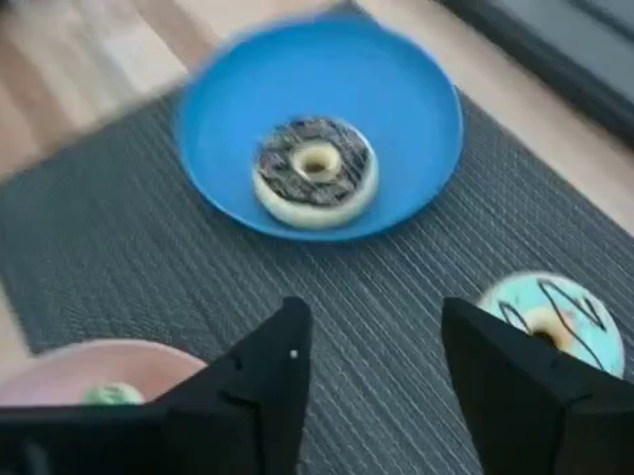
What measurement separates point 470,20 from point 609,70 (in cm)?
12.3

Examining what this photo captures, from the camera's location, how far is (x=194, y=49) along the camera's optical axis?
381 mm

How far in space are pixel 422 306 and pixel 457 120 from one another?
0.433ft

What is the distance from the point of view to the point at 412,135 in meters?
0.32

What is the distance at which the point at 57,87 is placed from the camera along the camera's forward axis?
1.202 ft

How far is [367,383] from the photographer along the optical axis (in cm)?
24.9

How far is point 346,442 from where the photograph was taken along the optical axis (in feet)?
0.78

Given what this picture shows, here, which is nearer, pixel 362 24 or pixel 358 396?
pixel 358 396

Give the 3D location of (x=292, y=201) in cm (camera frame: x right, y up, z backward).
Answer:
(-1.5, 2.2, -26.8)

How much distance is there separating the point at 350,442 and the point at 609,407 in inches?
8.06

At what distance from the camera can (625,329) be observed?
25.4 cm

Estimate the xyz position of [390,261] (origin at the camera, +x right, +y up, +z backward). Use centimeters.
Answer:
(4.9, -1.6, -28.3)

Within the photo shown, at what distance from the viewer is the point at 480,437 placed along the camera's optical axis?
0.273ft

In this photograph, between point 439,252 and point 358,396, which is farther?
point 439,252

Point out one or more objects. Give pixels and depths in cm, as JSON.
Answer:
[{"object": "teal donut", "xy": [554, 317], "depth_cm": 23.4}]

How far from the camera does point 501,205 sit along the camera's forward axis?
298mm

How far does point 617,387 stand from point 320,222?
21.6 cm

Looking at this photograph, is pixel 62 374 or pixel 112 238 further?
pixel 112 238
